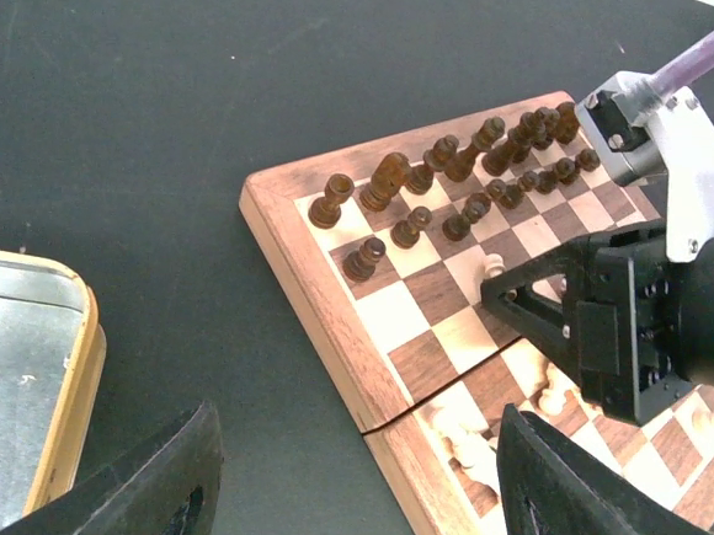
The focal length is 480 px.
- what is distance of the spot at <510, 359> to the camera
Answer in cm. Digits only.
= 26.3
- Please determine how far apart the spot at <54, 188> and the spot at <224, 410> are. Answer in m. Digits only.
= 0.138
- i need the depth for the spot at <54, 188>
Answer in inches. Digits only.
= 9.4
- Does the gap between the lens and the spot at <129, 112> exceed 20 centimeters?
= Yes
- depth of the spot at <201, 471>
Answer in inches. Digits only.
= 3.3
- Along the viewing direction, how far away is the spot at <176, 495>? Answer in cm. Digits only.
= 7.4
